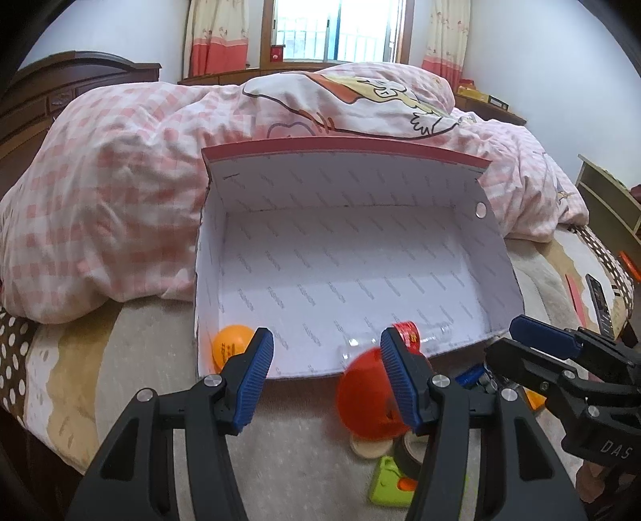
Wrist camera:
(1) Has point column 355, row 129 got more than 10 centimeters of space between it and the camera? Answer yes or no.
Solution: yes
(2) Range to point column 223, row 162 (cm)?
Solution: The camera is 17.6 centimeters from point column 223, row 162.
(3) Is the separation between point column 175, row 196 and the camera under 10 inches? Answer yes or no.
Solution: yes
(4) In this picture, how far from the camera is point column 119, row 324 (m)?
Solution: Close to 0.193 meters.
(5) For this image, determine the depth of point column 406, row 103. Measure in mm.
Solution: Depth: 259 millimeters.
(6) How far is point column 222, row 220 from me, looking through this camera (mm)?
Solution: Approximately 226 millimeters.
